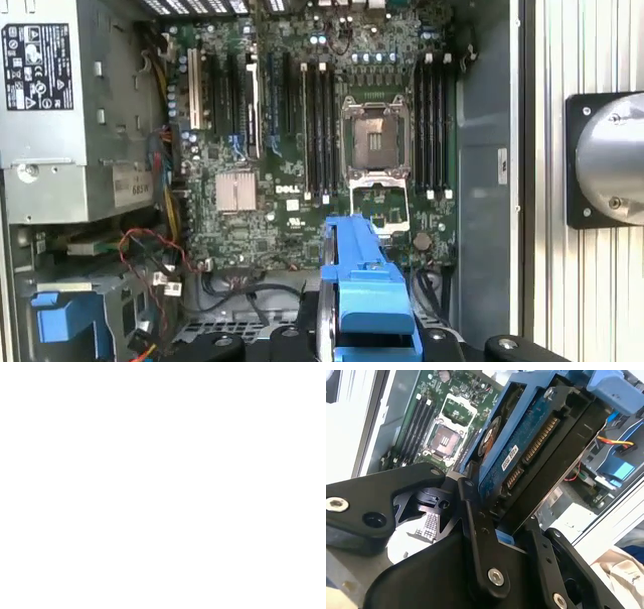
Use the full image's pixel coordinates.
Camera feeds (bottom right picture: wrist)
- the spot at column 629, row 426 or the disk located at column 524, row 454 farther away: The spot at column 629, row 426.
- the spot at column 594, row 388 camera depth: 7.5 cm.
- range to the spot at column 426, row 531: 56.2 cm.
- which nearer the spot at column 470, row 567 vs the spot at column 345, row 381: The spot at column 470, row 567.
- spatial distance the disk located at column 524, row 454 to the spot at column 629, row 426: 29.1 cm.
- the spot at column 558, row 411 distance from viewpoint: 8.6 cm.
